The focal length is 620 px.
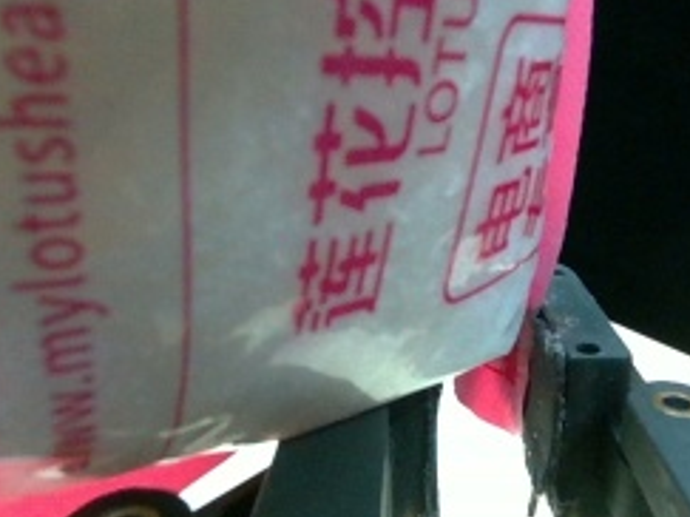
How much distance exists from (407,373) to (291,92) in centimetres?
3.7

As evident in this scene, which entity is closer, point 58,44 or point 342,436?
point 58,44

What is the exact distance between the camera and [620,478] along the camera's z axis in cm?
7.1

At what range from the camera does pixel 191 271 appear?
0.052m

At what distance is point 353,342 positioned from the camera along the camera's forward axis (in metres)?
0.064

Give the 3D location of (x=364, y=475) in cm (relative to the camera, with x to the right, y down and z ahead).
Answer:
(0.2, 2.2, 6.1)

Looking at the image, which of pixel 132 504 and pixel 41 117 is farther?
pixel 132 504

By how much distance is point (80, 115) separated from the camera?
0.043 metres

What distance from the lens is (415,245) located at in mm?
61

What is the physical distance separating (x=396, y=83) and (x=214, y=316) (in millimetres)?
25

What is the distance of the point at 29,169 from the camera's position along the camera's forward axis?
4.4 centimetres

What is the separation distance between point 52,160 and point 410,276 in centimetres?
3.4

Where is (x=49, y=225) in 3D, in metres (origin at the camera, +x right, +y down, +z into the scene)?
(-0.020, -0.002, 0.046)

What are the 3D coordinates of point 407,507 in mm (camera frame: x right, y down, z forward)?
(8, 33, 81)

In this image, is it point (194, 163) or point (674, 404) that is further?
point (674, 404)

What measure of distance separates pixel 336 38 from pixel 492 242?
3.0 centimetres

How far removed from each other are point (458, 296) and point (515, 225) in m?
0.010

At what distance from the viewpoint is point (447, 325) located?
7.0 centimetres

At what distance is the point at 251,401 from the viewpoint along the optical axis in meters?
0.062

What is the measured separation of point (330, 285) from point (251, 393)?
0.014 meters

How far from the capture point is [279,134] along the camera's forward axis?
0.048 meters
